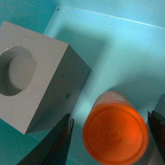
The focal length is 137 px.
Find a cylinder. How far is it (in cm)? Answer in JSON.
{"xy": [115, 132], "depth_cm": 9.0}
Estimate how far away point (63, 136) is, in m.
0.08
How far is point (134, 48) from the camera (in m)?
0.20
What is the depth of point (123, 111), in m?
0.09
